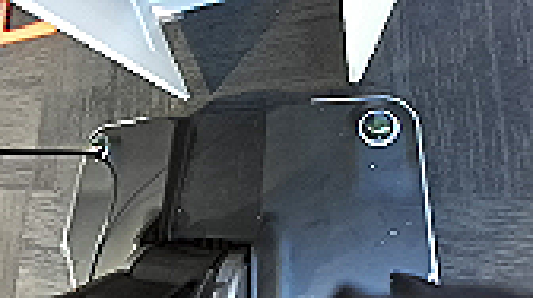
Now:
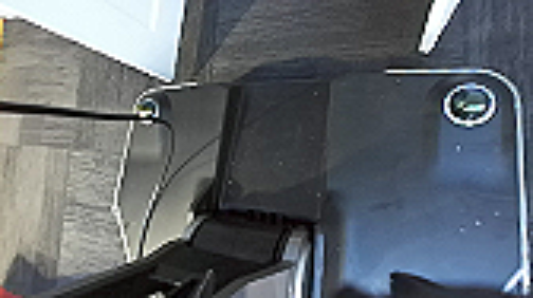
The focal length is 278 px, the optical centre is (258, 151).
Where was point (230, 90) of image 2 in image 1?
[176, 124]
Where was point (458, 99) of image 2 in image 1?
[368, 123]
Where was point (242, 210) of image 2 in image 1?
[189, 239]
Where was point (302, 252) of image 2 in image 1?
[236, 273]
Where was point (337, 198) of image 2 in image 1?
[273, 219]
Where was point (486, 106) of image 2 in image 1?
[391, 128]
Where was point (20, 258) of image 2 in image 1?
out of view
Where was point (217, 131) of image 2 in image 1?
[164, 163]
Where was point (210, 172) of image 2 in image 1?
[158, 204]
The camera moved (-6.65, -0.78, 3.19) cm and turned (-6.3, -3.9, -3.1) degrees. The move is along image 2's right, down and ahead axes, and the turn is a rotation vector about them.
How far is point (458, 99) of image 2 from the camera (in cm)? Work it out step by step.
Match in image 1: (368, 123)
Lens distortion: small
With the camera's turn undone = (368, 123) rotated by (6.3, 3.9, 3.1) degrees = (395, 97)
Shift in x = 395 - 458 = -63 px
Pixels from centre = 395 - 258 = 137 px
Depth = (focal length * move right - pixels from centre * move ahead) / shift = (278 * (-6.65) - 137 * 3.19) / (-63) = (-1848.7 - 437.03) / (-63) = -2285.73 / (-63) = 36.3 cm
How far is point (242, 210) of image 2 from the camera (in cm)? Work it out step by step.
Match in image 1: (189, 239)
Lens distortion: small
With the camera's turn undone = (189, 239) rotated by (6.3, 3.9, 3.1) degrees = (207, 202)
Shift in x = 207 - 242 = -35 px
Pixels from centre = 207 - 258 = -51 px
Depth = (focal length * move right - pixels from centre * move ahead) / shift = (278 * (-6.65) - (-51) * 3.19) / (-35) = (-1848.7 - (-162.69)) / (-35) = -1686.01 / (-35) = 48.2 cm
